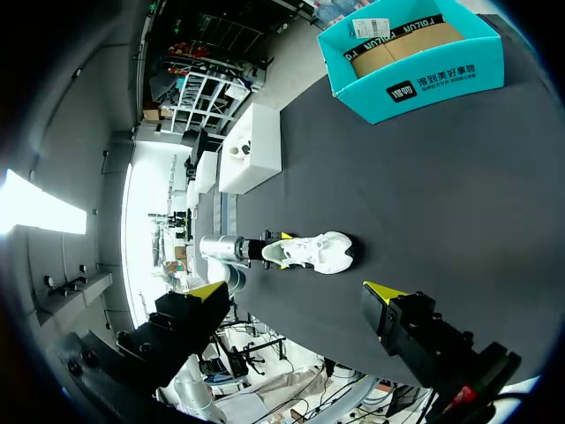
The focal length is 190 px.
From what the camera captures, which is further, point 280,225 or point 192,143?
point 192,143

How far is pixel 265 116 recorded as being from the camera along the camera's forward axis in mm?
686

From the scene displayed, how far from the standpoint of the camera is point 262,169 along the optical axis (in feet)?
2.188

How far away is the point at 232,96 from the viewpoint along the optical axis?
294.4 cm

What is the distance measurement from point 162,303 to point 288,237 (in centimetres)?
54.7

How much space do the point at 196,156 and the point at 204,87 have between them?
170.7 cm

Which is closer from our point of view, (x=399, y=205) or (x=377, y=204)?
(x=399, y=205)

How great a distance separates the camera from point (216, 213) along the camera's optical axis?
144.7 centimetres

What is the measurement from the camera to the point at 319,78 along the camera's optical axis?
164.6cm

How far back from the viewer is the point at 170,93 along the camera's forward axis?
2357 mm

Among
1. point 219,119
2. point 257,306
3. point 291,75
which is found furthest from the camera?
point 219,119

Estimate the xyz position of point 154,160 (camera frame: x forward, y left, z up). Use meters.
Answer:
(3.546, 3.617, 1.456)

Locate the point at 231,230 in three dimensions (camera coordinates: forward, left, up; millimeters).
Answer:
(1121, 405, -86)

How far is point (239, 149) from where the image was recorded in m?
0.856

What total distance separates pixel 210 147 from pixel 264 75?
1.921 m

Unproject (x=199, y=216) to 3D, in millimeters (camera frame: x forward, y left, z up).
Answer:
(2069, 1180, 7)

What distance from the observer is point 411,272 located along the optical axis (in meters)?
0.325

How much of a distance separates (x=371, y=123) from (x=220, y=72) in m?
3.359

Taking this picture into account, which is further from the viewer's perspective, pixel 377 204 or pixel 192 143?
pixel 192 143

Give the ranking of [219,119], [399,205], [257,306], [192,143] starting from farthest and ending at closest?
[219,119]
[192,143]
[257,306]
[399,205]

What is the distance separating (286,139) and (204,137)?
11.060 feet

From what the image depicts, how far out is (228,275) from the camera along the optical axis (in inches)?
24.97

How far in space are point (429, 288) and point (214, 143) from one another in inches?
169.82
